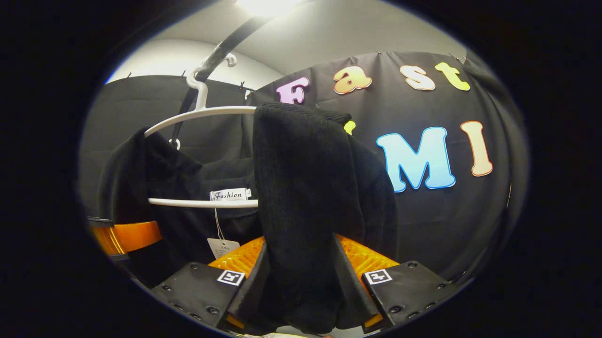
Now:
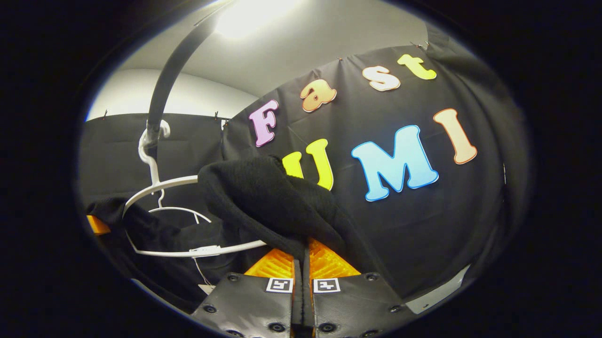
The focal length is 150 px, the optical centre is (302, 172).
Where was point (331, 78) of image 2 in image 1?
[367, 67]
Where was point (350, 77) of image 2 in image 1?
[387, 70]
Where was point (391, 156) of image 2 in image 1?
[415, 151]
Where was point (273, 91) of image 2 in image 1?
[305, 70]
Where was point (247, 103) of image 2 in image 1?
[275, 78]
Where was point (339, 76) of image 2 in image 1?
[376, 67]
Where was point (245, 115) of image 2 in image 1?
[272, 88]
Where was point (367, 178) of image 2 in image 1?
[387, 168]
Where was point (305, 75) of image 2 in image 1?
[341, 60]
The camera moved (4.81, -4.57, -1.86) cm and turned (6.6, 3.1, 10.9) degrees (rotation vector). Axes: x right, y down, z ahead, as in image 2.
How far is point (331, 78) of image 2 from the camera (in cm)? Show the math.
In image 1: (367, 67)
Lens distortion: too large to triangulate
Estimated depth ≈ 72.6 cm
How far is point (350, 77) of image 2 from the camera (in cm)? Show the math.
In image 1: (387, 70)
Lens distortion: too large to triangulate
Estimated depth ≈ 66.1 cm
